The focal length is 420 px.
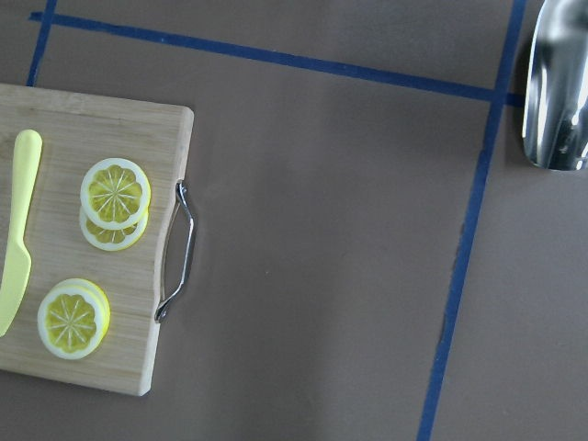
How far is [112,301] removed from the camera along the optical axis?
35.3cm

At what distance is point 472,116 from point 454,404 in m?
0.232

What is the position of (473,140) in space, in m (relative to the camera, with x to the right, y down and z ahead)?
(0.145, -0.064, 0.346)

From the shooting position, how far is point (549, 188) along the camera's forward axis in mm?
338

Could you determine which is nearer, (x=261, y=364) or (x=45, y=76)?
(x=261, y=364)

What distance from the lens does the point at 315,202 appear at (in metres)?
0.355

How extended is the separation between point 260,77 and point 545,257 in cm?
27.6

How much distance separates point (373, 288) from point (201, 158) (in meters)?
0.182

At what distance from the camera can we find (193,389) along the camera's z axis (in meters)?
0.357

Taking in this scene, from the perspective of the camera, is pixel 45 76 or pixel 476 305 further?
pixel 45 76

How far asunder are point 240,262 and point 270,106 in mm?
136

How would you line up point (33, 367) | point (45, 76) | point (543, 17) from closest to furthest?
point (543, 17) → point (33, 367) → point (45, 76)

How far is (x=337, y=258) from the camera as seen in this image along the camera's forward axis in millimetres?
351

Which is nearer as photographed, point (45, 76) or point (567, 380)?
point (567, 380)

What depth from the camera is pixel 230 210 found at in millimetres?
362

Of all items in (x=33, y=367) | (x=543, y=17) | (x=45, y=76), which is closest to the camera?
(x=543, y=17)

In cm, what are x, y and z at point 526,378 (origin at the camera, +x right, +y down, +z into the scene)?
(18.2, 12.6, 33.3)

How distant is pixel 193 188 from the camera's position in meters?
0.366

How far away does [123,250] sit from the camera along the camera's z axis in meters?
0.354

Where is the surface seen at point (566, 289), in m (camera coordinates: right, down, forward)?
(0.213, 0.056, 0.333)

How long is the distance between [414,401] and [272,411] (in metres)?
0.116

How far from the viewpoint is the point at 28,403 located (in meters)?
0.370

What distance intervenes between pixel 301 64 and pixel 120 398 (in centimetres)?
32.5
